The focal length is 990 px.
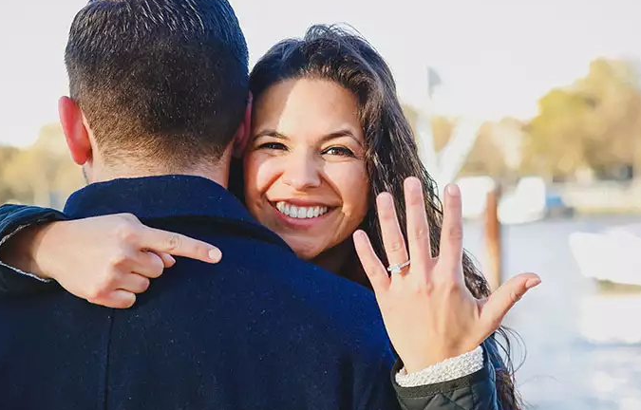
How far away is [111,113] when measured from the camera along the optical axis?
1.57 metres

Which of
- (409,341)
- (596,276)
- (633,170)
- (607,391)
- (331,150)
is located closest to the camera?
(409,341)

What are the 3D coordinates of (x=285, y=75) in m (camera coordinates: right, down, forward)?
(-0.08, -0.31, 2.37)

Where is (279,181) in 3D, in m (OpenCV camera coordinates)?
(-0.10, -0.05, 2.31)

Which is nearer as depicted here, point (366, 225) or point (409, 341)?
point (409, 341)

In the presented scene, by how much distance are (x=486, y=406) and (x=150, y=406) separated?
494mm

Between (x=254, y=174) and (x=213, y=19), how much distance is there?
2.40 feet

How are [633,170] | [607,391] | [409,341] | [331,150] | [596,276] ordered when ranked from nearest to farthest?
[409,341] → [331,150] → [607,391] → [596,276] → [633,170]

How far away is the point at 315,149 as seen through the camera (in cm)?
230

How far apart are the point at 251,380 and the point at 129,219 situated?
1.02 ft

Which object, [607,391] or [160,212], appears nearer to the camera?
[160,212]

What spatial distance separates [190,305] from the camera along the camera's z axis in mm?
1469

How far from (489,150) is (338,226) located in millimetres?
60903

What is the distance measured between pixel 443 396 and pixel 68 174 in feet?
185

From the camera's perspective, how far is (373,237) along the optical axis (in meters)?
2.48

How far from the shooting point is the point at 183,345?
1.44m

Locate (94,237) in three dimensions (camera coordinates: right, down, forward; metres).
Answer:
(-0.35, 0.05, 1.51)

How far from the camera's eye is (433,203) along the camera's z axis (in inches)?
108

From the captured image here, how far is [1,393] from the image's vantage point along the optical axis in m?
1.46

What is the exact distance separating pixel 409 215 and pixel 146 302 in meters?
0.41

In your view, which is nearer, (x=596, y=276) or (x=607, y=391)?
(x=607, y=391)

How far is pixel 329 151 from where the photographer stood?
2.34 m

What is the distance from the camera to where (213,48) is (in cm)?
161
